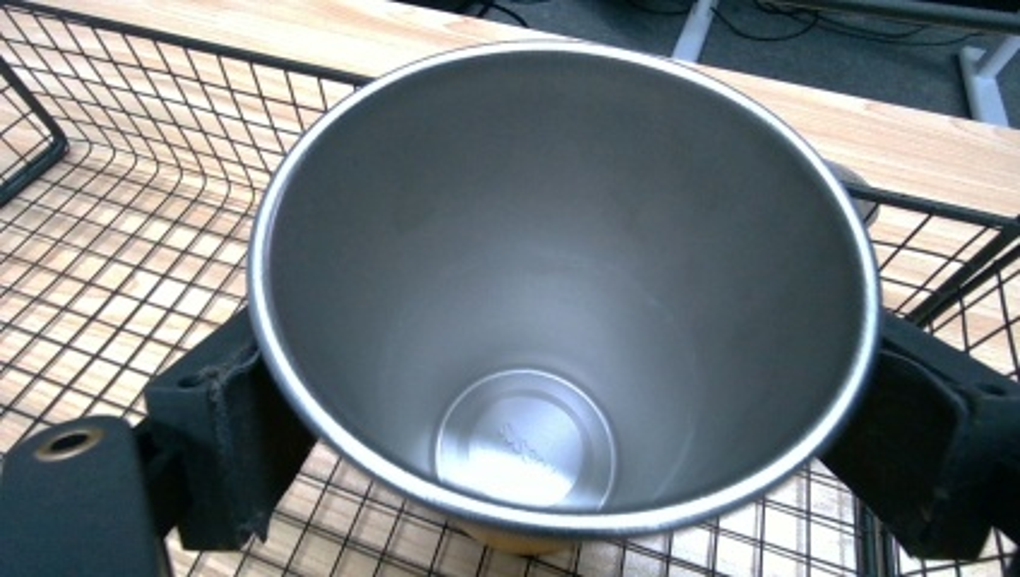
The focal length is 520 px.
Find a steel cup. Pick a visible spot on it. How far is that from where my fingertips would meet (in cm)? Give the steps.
Where the fingertips would meet: at (550, 318), depth: about 11.2 cm
Steel cup: at (566, 287), depth: about 13.6 cm
Forward = object depth - fingertip depth = 13.6 - 11.2 = 2.4 cm
Right of the fingertips: about 0.6 cm
Down from the fingertips: about -0.7 cm
Straight-line distance = sqrt(forward^2 + right^2 + down^2) = sqrt(2.4^2 + 0.6^2 + (-0.7)^2) = 2.6 cm
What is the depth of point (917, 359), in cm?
6.2
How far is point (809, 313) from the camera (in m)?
0.07
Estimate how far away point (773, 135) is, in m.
0.08
